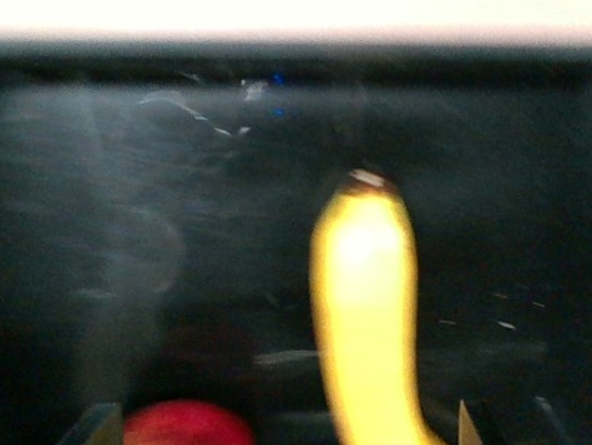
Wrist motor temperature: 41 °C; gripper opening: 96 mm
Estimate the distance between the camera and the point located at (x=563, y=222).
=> About 24.8 centimeters
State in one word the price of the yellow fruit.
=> Unknown
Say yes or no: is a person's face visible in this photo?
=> No, there isn't one.
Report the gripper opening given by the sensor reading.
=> The gripper opening reads 96 mm.
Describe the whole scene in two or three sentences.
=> A yellow banana with a dark tip stands out against a dark, scuffed surface, with part of a rounded red object at the bottom edge to its left. The tips of what look like gripper fingers show at the bottom, and a bright white strip runs along the top. The picture is somewhat blurry.
